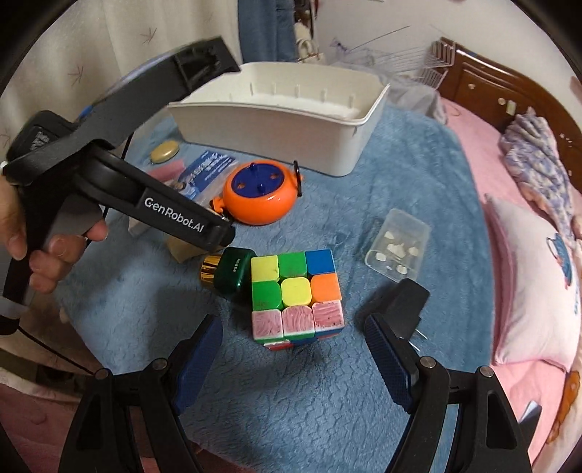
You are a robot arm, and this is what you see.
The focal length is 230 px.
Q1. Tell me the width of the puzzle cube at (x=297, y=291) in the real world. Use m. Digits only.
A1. 0.018

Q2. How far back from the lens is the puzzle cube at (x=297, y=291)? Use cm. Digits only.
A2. 13.5

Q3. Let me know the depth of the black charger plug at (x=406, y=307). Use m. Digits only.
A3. 0.155

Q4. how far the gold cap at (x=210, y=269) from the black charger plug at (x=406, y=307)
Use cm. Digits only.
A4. 15.7

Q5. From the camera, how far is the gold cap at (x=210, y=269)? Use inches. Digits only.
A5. 6.7

